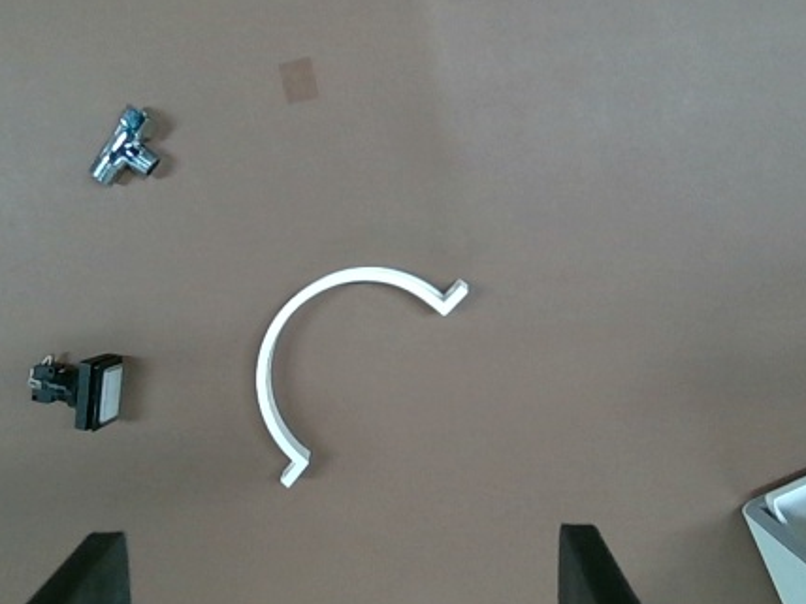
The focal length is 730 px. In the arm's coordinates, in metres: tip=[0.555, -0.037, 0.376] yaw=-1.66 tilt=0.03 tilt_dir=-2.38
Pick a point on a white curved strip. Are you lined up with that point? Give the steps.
White curved strip: pixel (439, 302)
Going straight down, the gripper lands at: (369, 296)
Gap right in the picture ≈ 0.050 m
Gap up in the picture ≈ -0.003 m
Picture right, in the arm's axes = (cos(yaw), sin(yaw)) = (cos(-1.66), sin(-1.66)) = (-0.089, -0.996)
Picture up, in the arm's axes = (-sin(yaw), cos(yaw)) = (0.996, -0.089)
Move = gap right · picture right + gap up · picture up = 0.050 · (-0.089, -0.996) + (-0.003) · (0.996, -0.089) = (-0.007, -0.050) m
New position = tip + move = (0.555, -0.037) + (-0.007, -0.050) = (0.548, -0.087) m
Length of the move = √((-0.007)² + (-0.050)²) = 0.050 m
Lined up (within 0.02 m)? 0.050 ≥ 0.02, so no
